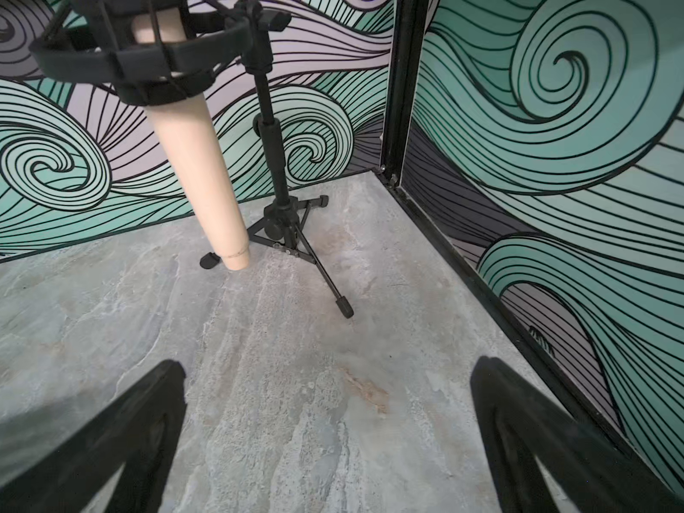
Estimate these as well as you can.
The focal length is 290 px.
Looking at this photo, what's the depth of the tripod stand located at (274,163)?
0.283 metres
Give me the range from the camera to the spot at pixel (113,315).
0.322 metres
Depth ordering question: the spot at pixel (421,98) in front of the spot at pixel (313,168) relative to the camera? True or false?
true
What's the depth of the spot at pixel (502,77) in this frame?
0.302 metres
In this picture, how far from the camera is the spot at pixel (445,81)?
0.375 metres
